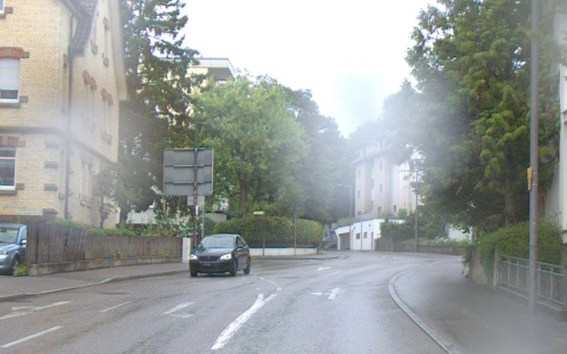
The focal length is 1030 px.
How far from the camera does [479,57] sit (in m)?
26.4

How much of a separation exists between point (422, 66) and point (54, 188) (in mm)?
15487

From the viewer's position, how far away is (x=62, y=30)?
38260 millimetres

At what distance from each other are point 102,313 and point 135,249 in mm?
21904

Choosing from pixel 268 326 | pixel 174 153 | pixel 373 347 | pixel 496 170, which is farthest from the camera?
pixel 174 153

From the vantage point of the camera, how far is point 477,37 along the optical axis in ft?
89.6

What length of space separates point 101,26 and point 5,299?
2377 centimetres

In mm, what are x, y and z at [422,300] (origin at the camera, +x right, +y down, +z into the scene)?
(3085, 2591, 22704)

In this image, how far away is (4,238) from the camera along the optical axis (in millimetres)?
33122

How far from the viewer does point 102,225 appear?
4357 cm

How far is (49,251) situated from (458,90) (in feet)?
44.4

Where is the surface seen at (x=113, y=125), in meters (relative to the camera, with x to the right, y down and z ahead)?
(-7.73, -2.23, 47.29)

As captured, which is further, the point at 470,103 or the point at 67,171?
the point at 67,171

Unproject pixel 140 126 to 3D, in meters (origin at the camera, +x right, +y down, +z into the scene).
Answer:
(-7.42, -2.51, 53.98)

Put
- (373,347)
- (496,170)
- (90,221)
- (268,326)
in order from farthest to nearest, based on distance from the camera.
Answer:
(90,221), (496,170), (268,326), (373,347)

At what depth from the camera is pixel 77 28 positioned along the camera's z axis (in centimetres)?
4056

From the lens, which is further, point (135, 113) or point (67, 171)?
point (135, 113)

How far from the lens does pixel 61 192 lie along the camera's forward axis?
38.6 meters

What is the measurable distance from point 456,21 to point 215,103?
41.0 meters

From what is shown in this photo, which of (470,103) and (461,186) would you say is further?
(461,186)

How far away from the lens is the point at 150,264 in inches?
1679

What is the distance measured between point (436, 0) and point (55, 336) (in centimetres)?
1702

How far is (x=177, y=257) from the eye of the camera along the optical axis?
45.9 meters
